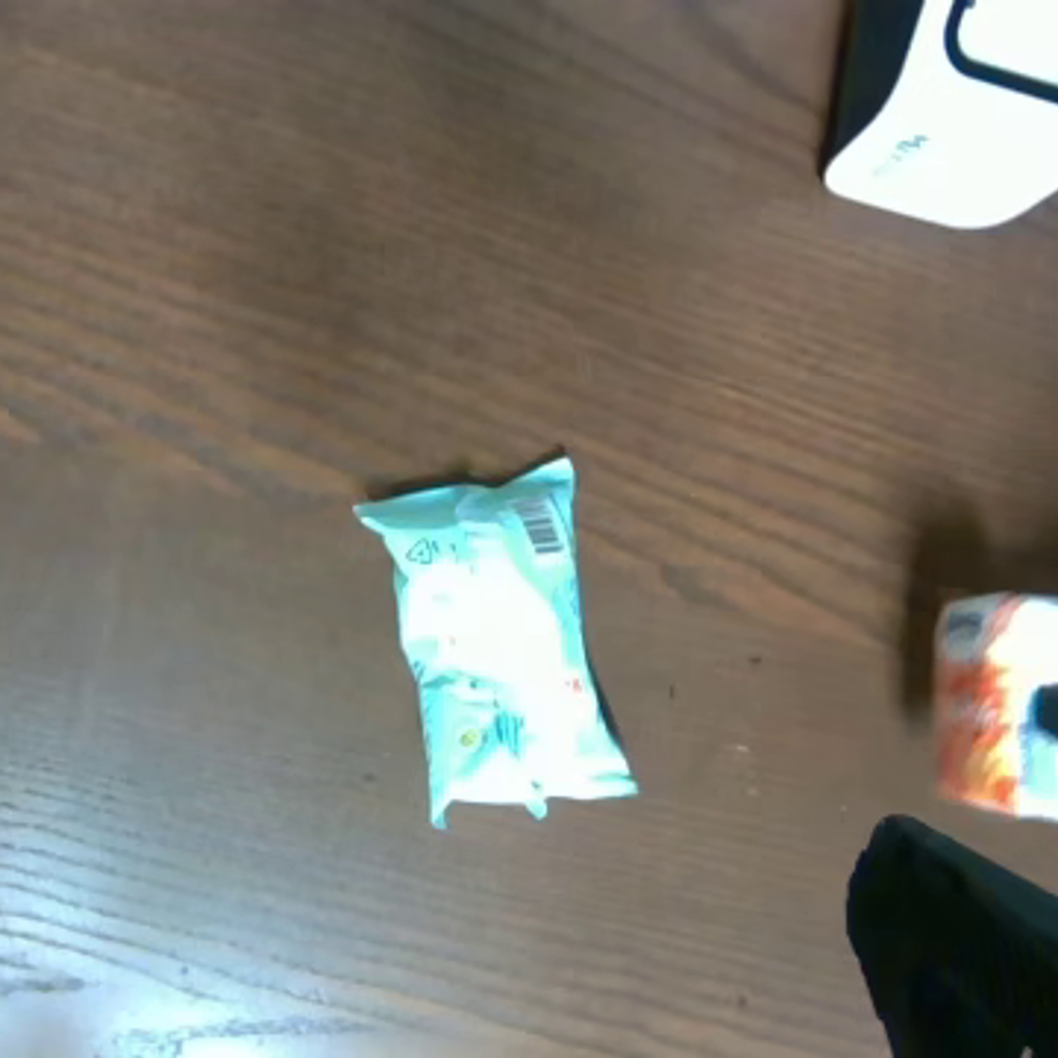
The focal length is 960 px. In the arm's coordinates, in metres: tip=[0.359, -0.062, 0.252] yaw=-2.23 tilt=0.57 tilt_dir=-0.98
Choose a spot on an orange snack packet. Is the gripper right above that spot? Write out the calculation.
Orange snack packet: pixel (1015, 645)
Spot straight below the gripper: (247, 679)
Offset right in the picture: about 0.268 m
Offset up in the picture: about 0.017 m
Picture right, in the arm's axes = (cos(yaw), sin(yaw)) = (cos(-2.23), sin(-2.23)) = (-0.612, -0.790)
Picture up, in the arm's axes = (-sin(yaw), cos(yaw)) = (0.790, -0.612)
Move = offset right * picture right + offset up * picture up = 0.268 * (-0.612, -0.790) + 0.017 * (0.790, -0.612) = (-0.151, -0.222) m
Target = tip + move = (0.359, -0.062) + (-0.151, -0.222) = (0.208, -0.284) m
Length of the move = sqrt((-0.151)^2 + (-0.222)^2) = 0.268 m
Lined up (within 0.02 m)? 0.268 >= 0.02, so no
